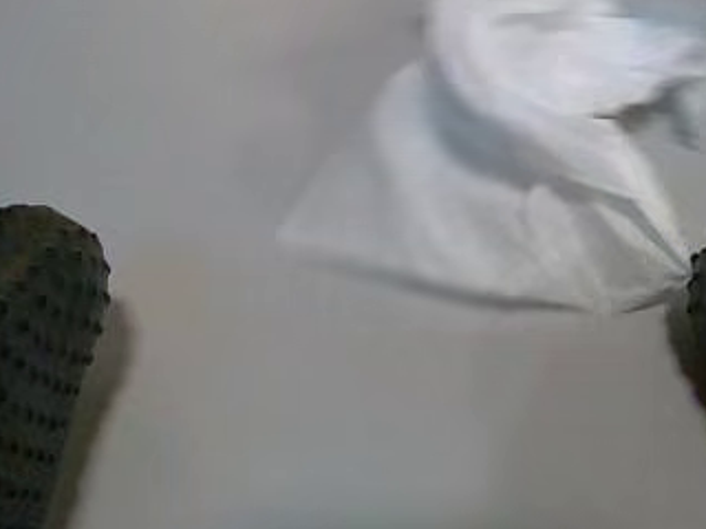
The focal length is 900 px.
Input: Tell me how far into the scene the crumpled white tissue seen at (546,133) sits, measured from the camera. Report lengths in meters. No need to be exact. Answer in JSON.
Output: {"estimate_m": 0.11}
Input: What's the length of the vector from point (422,349) to point (45,466), in meters? No need to be exact. Answer in JSON.
Output: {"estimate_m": 0.04}
Input: Find the real distance, not the image one, between the crumpled white tissue seen at (546,133) and point (477,466). Report lengths in meters. No need to be exact. Answer in JSON.
Output: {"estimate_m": 0.04}
Input: Find the distance between point (488,311) and the camera. Report lengths in meters. No need to be exact. Answer in JSON.
Output: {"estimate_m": 0.11}
